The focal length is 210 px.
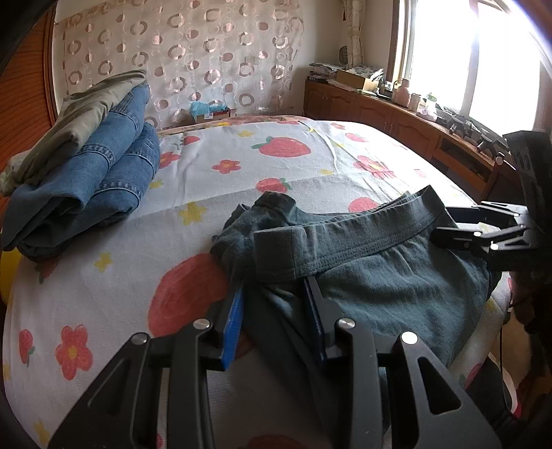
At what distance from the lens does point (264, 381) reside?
91mm

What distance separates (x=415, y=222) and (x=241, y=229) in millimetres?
148

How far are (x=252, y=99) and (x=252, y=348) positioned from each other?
6.906ft

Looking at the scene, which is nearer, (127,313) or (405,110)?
(127,313)

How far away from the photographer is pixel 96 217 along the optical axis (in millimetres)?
128

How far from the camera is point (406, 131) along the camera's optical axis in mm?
1094

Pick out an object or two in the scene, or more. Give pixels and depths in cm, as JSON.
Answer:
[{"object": "wooden cabinet", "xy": [396, 121], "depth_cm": 113.7}]

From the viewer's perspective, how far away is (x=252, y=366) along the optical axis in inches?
3.83

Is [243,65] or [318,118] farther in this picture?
[318,118]

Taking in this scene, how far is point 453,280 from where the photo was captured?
0.12 meters

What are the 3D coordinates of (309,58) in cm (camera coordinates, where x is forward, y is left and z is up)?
(162.5, -36.3, 175.5)

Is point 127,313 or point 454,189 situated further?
point 454,189

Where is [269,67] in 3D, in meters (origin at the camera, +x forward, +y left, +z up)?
(1.567, 0.049, 1.517)

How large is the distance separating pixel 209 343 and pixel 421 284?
140 mm

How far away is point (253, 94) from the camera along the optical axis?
1.71 metres

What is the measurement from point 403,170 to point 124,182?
36.6 cm

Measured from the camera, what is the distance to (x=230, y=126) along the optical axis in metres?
0.35

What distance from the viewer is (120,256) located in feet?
0.46
